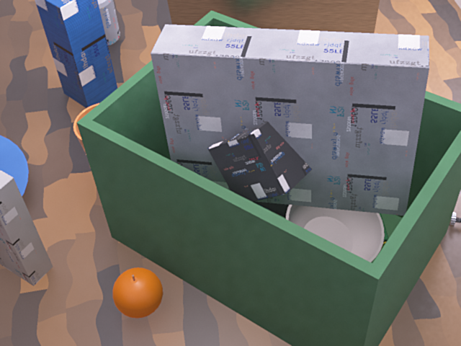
The picture puts the box at [306, 99] at a depth of 0.64 metres.
In this image, the depth of the spot at pixel [154, 178] is roughly 0.72 metres.
The distance from the camera to the spot at pixel [209, 250] is 0.75 metres.
The estimated depth of the spot at pixel [270, 19] from the camera is 1.01 metres.
The depth of the spot at pixel [394, 307] is 0.75 metres.
From the viewpoint of this photo, the spot at pixel [356, 26] is 1.00 metres away.
The estimated depth of the spot at pixel [348, 143] from the camera is 0.67 metres.
Measured from the camera, the spot at pixel [150, 194] is 0.75 metres away.
